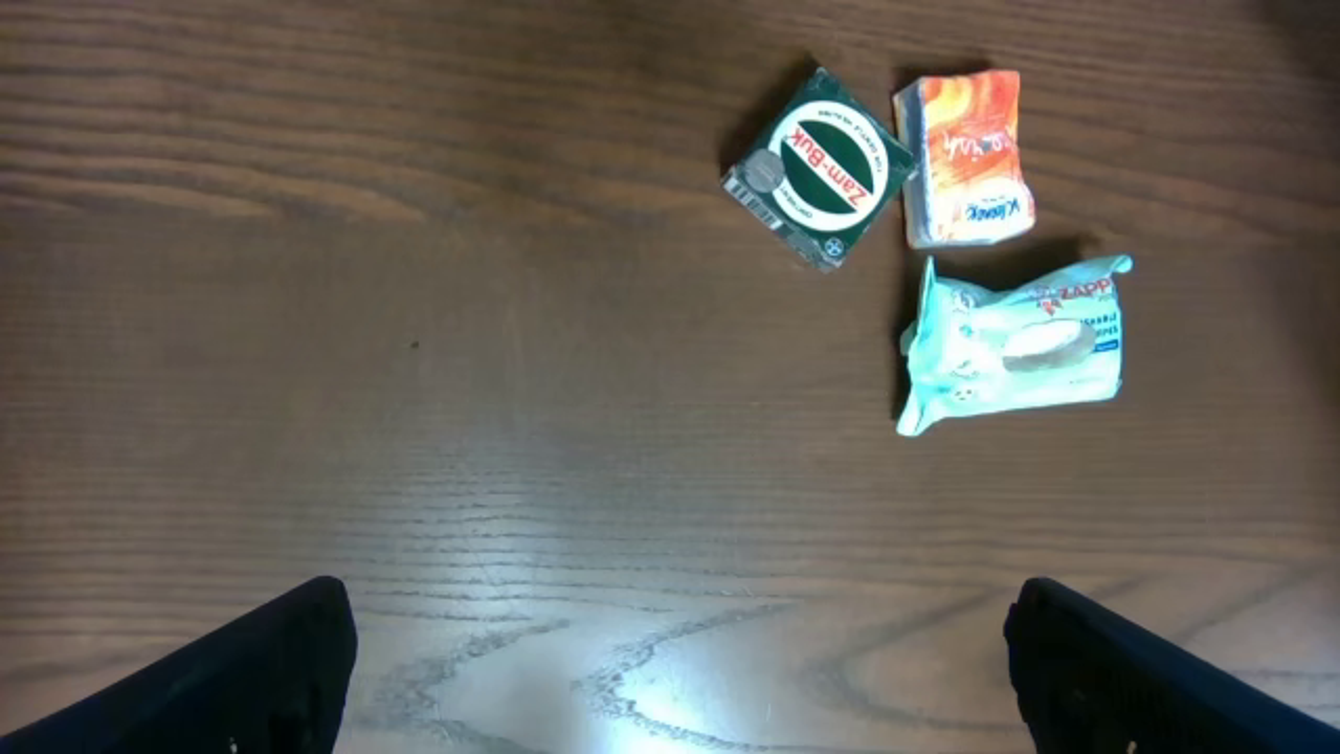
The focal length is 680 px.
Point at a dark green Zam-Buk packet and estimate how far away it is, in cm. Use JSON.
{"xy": [825, 168], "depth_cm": 29.7}
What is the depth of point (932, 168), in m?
0.299
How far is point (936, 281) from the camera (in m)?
0.298
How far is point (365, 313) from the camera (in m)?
0.294
